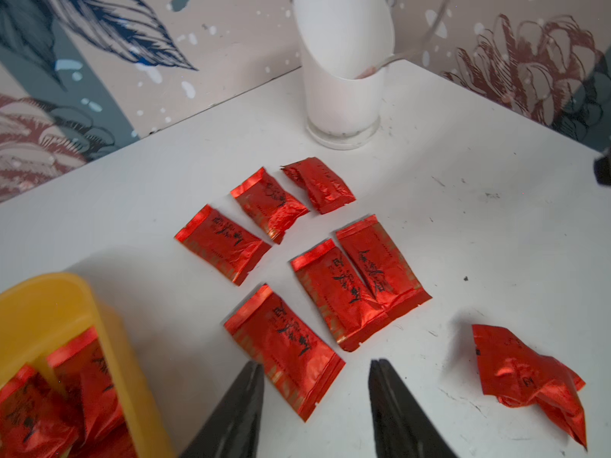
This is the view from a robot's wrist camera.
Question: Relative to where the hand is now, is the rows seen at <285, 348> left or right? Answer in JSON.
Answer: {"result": "left"}

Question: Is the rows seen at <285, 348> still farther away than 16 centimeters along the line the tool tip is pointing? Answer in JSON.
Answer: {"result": false}

